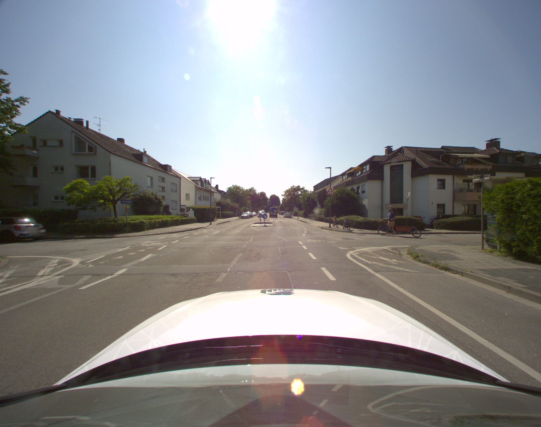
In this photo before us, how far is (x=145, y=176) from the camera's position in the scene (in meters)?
26.3

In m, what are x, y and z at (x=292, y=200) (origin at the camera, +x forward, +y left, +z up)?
(70.91, -6.24, 4.04)

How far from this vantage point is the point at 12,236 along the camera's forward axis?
1141 centimetres

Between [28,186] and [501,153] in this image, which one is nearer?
[28,186]

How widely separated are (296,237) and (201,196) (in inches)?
1564

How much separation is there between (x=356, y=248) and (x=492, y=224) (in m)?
4.37

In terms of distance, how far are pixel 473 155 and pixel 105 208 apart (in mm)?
40381

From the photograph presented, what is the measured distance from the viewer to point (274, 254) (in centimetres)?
722

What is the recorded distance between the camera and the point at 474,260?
595 centimetres

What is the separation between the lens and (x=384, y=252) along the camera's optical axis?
7.73 metres

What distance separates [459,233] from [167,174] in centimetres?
3552

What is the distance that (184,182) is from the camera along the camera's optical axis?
42.9 m

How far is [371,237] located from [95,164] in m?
26.2

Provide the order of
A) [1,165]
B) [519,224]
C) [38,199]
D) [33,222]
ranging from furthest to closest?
[38,199] > [1,165] > [33,222] > [519,224]

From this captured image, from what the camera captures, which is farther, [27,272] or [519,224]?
[519,224]

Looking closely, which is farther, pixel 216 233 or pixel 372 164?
pixel 372 164

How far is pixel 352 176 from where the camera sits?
3109 cm

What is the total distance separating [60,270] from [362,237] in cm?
1267

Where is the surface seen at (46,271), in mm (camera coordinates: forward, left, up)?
(5437, 6130, -1580)

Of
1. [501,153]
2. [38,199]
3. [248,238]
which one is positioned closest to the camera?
[248,238]

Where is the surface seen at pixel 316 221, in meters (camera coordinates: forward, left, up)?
(27.96, -5.76, -1.33)

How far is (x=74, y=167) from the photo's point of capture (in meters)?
20.6

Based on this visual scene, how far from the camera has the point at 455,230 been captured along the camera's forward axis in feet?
53.3
